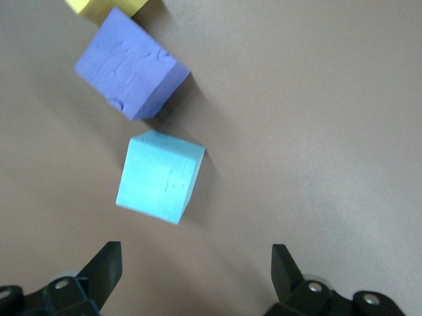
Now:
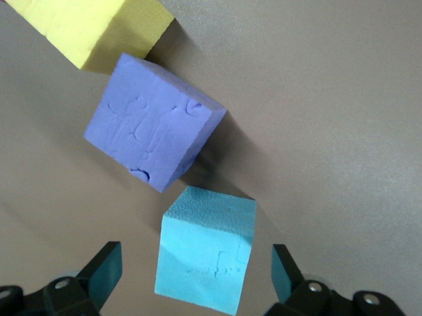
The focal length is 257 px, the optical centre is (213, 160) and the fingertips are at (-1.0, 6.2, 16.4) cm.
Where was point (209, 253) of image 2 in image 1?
[162, 171]
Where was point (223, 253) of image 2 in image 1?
[173, 171]
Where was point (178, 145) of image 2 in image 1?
[148, 84]
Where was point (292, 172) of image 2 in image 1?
[236, 128]
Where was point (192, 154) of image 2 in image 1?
[160, 98]
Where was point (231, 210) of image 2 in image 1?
[183, 146]
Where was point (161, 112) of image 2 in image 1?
[139, 56]
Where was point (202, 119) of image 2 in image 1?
[168, 66]
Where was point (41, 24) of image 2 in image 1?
out of view
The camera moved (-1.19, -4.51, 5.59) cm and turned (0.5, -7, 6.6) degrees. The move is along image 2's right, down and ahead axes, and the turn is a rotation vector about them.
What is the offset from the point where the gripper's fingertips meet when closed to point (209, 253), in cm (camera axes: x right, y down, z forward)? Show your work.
Match in image 1: (162, 171)
Lens distortion: small
With the camera's turn undone = (162, 171) rotated by (-0.5, 7, -6.6) degrees = (196, 177)
Shift in y = 177 − 253 = -76 px
Pixels from centre = 177 − 160 = 17 px
Depth = (focal length × move down − pixels from centre × move ahead) ÷ shift = (257 × (-4.51) − 17 × 5.59) ÷ (-76) = (-1159.07 − 95.03) ÷ (-76) = -1254.1 ÷ (-76) = 16.5 cm
Right of the camera = (x − centre x) × depth ÷ focal length = (209 − 213) × 16.5 ÷ 257 = -0.3 cm
Down from the camera = (y − centre y) × depth ÷ focal length = (253 − 160) × 16.5 ÷ 257 = 6.0 cm
Offset = (right, down, depth) − fingertips = (-0.3, 6.0, 16.5) − (-1.0, 6.2, 16.4) = (0.7, -0.2, 0.1) cm
Between the fingers? yes
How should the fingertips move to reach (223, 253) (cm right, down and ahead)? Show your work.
Match in image 1: (173, 171)
Lens distortion: small
With the camera's turn undone = (173, 171) rotated by (-0.5, 7, -6.6) degrees = (206, 176)
Shift in y = 176 − 253 = -77 px
Pixels from centre = 176 − 160 = 16 px
Depth = (focal length × move down − pixels from centre × move ahead) ÷ shift = (257 × (-4.51) − 16 × 5.59) ÷ (-77) = (-1159.07 − 89.44) ÷ (-77) = -1248.51 ÷ (-77) = 16.2 cm
Right of the camera = (x − centre x) × depth ÷ focal length = (223 − 213) × 16.2 ÷ 257 = 0.6 cm
Down from the camera = (y − centre y) × depth ÷ focal length = (253 − 160) × 16.2 ÷ 257 = 5.9 cm
Offset = (right, down, depth) − fingertips = (0.6, 5.9, 16.2) − (-1.0, 6.2, 16.4) = (1.6, -0.3, -0.2) cm
Between the fingers? yes
